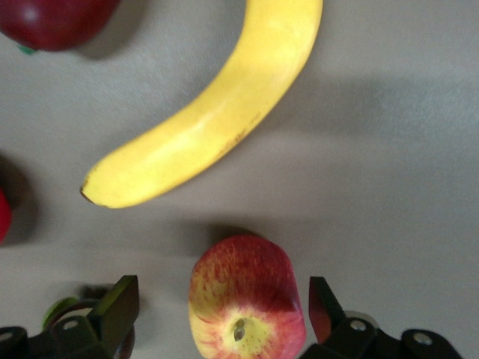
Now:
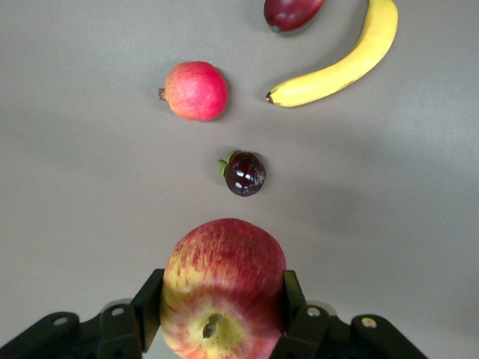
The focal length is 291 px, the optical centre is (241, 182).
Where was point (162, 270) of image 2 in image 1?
on the gripper
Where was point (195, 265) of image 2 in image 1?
moved
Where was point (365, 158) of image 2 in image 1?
[329, 258]
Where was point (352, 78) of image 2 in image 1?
[243, 125]
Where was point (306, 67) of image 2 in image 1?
[160, 111]
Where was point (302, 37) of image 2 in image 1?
[131, 49]
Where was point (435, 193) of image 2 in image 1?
out of view
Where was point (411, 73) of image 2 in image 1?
[386, 78]
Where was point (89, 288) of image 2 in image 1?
out of view
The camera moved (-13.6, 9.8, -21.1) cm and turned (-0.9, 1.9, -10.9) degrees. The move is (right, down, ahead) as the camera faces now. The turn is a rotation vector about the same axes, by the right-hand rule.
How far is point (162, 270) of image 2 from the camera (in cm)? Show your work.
In image 1: it moves with the camera, so can't triangulate
Depth by eye ≈ 15.6 cm
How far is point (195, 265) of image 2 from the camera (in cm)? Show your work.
In image 1: it moved, so can't triangulate
Depth by eye ≈ 13.0 cm
